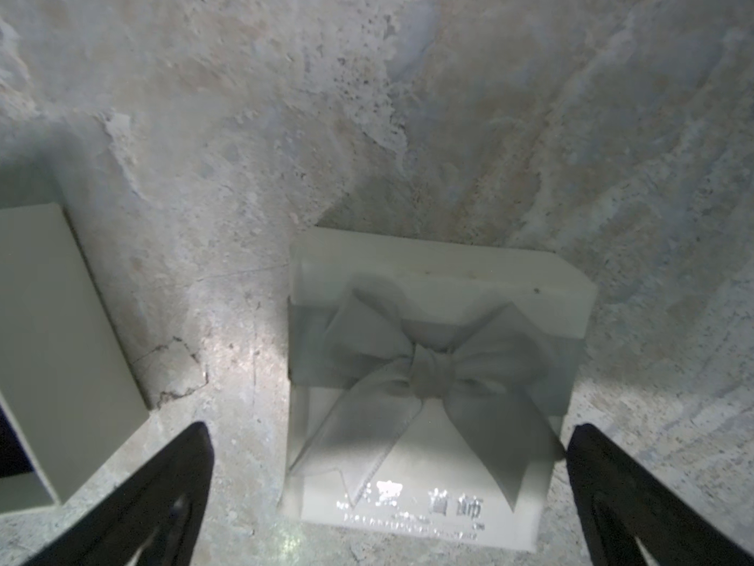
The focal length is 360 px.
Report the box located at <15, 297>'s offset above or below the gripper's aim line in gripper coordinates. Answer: 31 mm up
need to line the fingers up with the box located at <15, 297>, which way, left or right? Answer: left
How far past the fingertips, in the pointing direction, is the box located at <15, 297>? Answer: 17 mm
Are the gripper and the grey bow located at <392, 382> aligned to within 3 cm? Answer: yep
